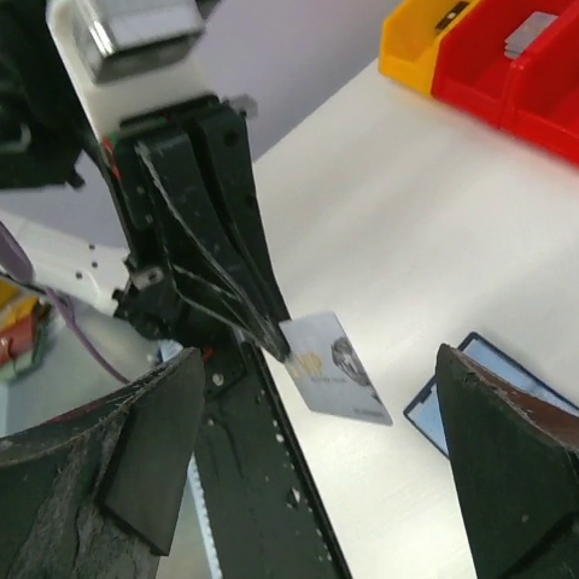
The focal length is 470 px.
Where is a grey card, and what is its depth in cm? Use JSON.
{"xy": [326, 368], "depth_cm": 21.6}
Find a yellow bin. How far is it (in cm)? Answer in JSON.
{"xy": [414, 30], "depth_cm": 64.9}
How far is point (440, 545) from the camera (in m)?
0.39
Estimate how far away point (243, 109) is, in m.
0.23
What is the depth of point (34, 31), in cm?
21.7
